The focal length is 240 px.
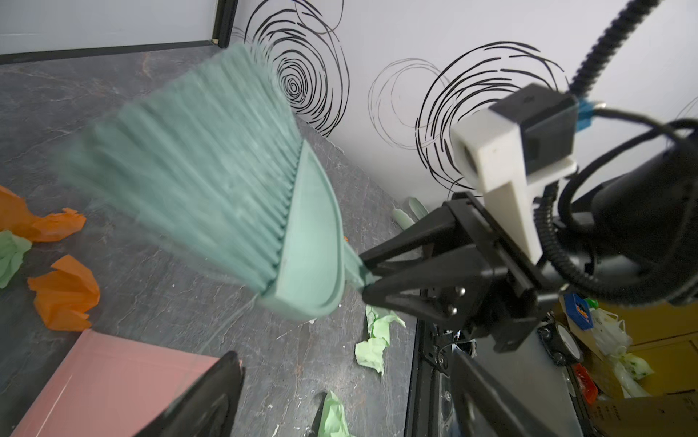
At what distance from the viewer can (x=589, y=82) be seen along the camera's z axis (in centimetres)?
11.6

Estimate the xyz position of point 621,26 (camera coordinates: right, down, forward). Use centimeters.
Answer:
(11.8, -7.9, 10.5)

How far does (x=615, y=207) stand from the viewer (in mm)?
150

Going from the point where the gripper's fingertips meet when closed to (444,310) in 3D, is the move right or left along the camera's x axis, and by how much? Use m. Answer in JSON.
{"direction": "right", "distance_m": 0.072}

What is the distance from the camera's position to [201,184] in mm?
74

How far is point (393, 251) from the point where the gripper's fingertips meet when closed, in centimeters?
10.0

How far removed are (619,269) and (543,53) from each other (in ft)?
1.61

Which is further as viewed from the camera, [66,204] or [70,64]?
[70,64]

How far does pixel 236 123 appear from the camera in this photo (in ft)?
0.33

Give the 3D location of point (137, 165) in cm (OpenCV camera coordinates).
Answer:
(-5.2, -1.3, 6.0)

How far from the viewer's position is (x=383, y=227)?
1.889 feet

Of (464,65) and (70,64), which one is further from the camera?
(464,65)

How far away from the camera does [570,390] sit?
0.65 m

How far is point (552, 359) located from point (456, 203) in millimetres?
799

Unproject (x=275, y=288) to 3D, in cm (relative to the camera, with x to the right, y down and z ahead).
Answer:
(-2.5, 2.2, 8.6)

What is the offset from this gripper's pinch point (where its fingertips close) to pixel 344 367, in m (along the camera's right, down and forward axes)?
(-0.002, 0.142, 0.254)

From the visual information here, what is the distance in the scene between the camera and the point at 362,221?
0.55 metres

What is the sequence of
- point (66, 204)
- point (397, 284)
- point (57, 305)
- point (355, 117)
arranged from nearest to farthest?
point (397, 284)
point (57, 305)
point (66, 204)
point (355, 117)

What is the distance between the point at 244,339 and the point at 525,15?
2.231 feet

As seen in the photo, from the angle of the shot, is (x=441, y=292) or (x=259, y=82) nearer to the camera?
(x=259, y=82)

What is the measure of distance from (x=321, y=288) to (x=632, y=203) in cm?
18.5

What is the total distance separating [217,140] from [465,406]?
0.12m

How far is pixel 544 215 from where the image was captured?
0.484ft

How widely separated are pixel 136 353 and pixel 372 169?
61.3 cm

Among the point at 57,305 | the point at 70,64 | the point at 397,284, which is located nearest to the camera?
the point at 397,284

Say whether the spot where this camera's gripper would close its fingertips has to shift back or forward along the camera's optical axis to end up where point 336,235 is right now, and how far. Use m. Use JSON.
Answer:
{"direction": "forward", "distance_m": 0.066}

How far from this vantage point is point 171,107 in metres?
0.07
